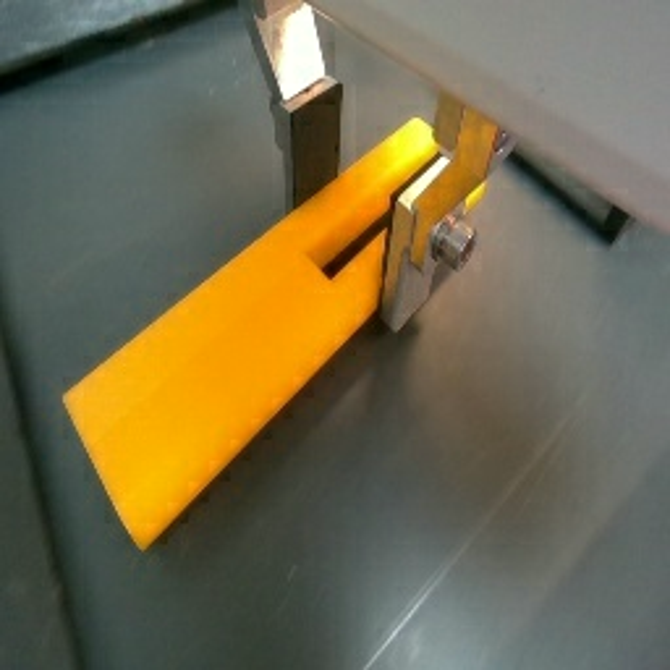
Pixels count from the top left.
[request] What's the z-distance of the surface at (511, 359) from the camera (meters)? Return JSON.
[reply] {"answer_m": 0.142}
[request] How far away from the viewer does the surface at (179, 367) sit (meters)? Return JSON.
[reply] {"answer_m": 0.108}
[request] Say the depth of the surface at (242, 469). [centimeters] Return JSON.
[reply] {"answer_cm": 12.2}
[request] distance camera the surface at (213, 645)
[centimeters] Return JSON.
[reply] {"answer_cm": 10.1}
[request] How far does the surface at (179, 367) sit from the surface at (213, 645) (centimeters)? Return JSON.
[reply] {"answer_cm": 5.3}
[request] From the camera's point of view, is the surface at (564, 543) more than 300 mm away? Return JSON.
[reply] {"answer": false}
